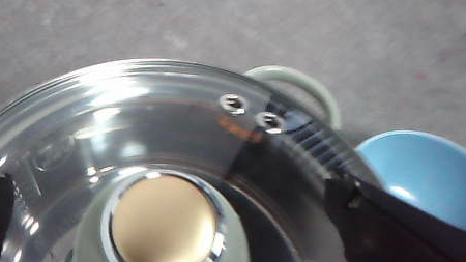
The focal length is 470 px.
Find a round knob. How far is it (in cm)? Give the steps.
Location: (165, 219)
Edges: (111, 227), (215, 227)
Size in the image = 215 − 111 = 104 px
Real size ≈ 3.8 cm
Distance from the camera = focal length × real size ÷ size in the image = 470 × 3.8 ÷ 104 = 17.2 cm
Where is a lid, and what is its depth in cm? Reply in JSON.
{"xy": [167, 177], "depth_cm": 18.6}
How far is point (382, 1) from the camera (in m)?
0.525
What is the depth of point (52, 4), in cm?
50.1
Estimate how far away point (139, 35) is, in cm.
48.0
